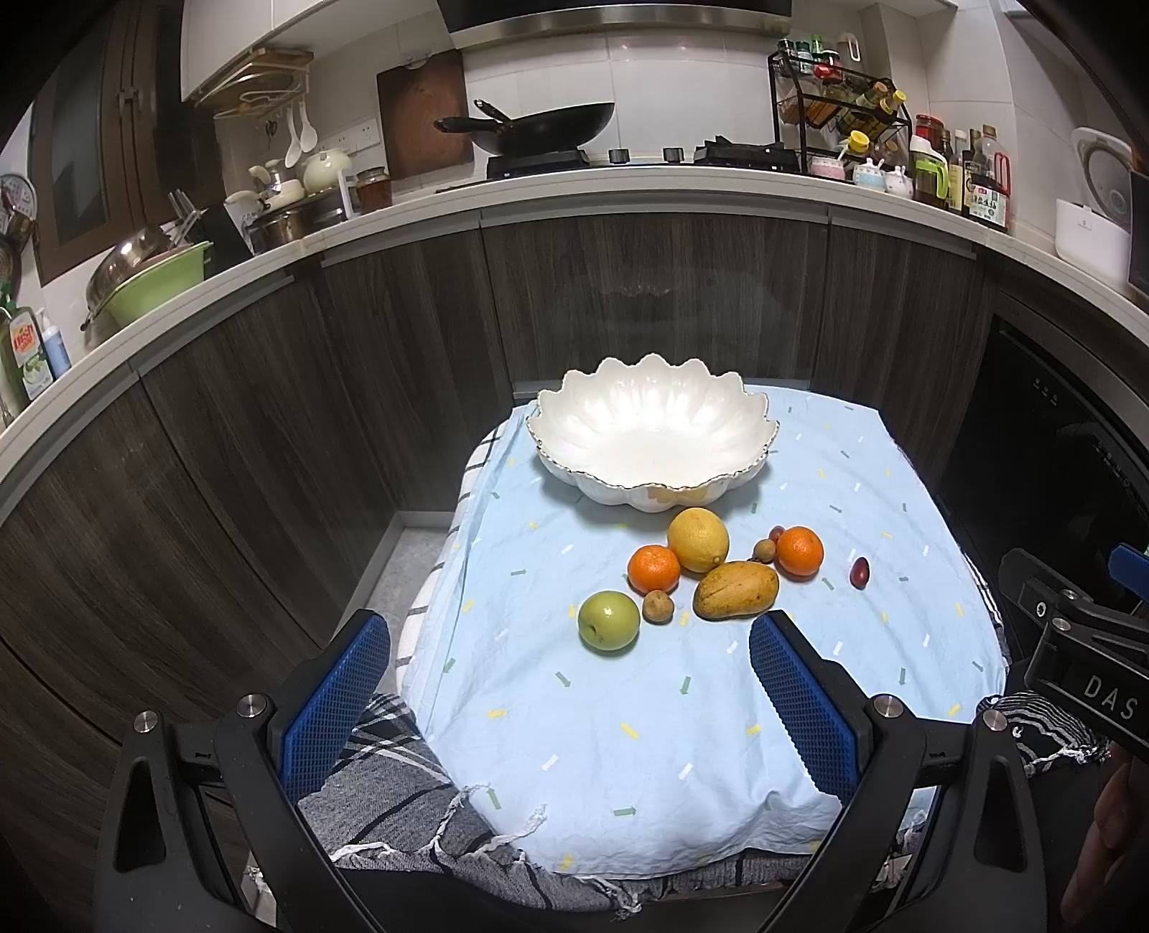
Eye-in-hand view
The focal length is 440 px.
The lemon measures 5 cm across.
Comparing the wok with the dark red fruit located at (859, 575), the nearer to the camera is the dark red fruit.
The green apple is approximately 5 cm in width.
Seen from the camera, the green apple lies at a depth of 32 cm.
